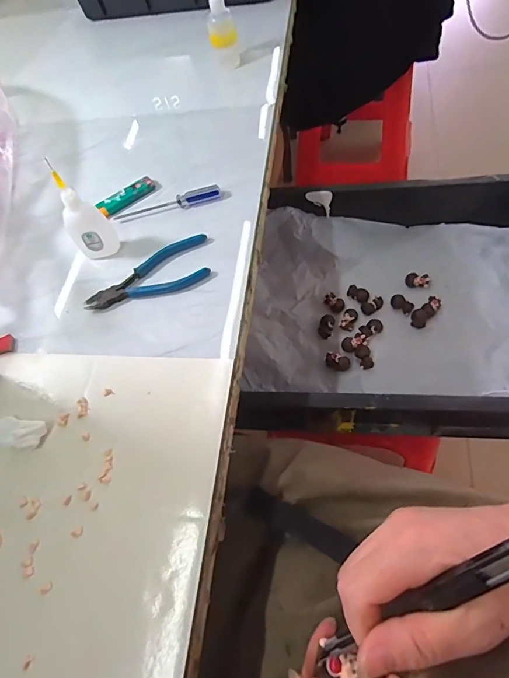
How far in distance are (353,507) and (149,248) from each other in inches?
13.39

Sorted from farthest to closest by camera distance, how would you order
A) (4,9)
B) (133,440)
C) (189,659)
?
(4,9) > (133,440) > (189,659)

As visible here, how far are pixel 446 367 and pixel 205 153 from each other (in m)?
0.47

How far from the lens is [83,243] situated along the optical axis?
0.45m

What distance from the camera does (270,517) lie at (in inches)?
15.91

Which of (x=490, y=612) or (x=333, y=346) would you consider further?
(x=333, y=346)

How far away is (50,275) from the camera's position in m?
0.47

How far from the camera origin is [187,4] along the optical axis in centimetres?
75.3

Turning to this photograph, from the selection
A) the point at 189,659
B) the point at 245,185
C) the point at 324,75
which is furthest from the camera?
the point at 324,75

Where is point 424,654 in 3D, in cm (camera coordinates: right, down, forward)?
(8.1, 15.1, 20.1)

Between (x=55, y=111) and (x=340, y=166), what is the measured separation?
96.9 cm

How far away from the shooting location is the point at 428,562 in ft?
0.71

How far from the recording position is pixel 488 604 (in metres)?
0.21

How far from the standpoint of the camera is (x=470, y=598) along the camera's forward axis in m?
0.21

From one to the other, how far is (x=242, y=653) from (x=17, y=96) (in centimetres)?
82.8

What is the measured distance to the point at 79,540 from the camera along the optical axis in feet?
1.03

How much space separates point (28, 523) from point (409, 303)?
2.030 feet

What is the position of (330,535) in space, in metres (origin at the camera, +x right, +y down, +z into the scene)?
(0.070, 0.180, 0.387)

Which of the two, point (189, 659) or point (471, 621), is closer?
point (471, 621)

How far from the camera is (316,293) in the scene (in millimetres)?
771

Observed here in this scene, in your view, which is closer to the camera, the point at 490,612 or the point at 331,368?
the point at 490,612

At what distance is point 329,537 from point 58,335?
32.2 cm

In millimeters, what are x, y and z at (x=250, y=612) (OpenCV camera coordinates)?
(-4, 259, 401)
